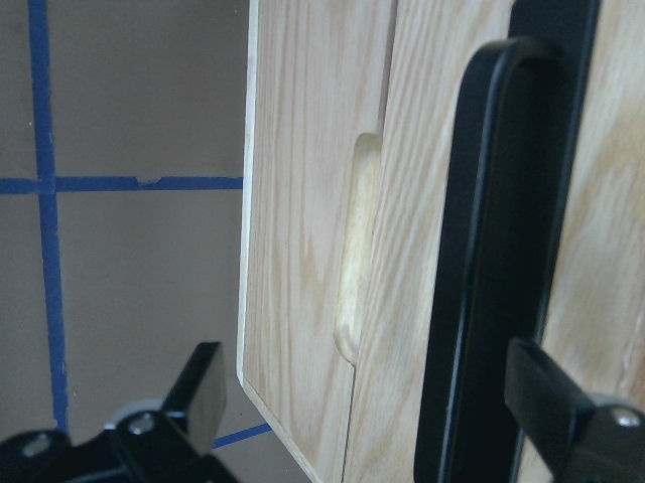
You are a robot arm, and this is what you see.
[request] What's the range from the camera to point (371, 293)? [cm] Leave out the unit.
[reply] 23.4
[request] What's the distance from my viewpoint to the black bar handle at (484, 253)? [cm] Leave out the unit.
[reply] 14.0
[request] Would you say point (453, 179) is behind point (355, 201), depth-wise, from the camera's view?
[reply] No.
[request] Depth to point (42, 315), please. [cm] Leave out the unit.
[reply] 31.8
